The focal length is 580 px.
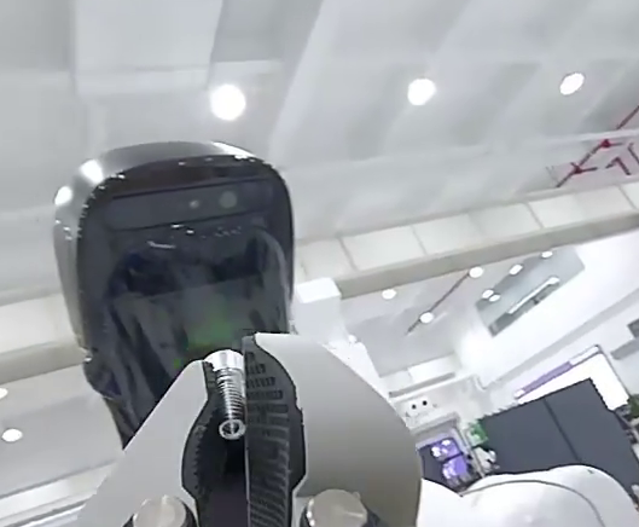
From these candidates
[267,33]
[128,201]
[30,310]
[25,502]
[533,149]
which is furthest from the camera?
[533,149]

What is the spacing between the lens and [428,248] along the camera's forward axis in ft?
19.30

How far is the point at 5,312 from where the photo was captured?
4.26 m

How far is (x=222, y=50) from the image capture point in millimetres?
3810

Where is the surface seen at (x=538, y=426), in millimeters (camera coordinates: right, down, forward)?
(1522, 1155, 4041)

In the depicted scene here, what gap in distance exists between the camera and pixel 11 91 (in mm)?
3379

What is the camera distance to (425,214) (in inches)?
243.82

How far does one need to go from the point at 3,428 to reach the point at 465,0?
5.17 metres

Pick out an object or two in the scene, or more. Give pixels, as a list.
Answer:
- screw (227,394)

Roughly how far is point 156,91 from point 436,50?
2009 mm

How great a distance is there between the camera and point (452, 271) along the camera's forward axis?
6.01m

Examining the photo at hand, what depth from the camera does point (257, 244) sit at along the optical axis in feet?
1.27

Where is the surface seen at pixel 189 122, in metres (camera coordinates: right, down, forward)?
(-0.919, -0.918, 4.081)

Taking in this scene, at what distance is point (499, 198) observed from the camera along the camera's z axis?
6.56m

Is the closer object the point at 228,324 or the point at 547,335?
the point at 228,324

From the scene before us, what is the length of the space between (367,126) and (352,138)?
5.94 inches

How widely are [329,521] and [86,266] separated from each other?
30.2cm

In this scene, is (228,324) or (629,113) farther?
(629,113)
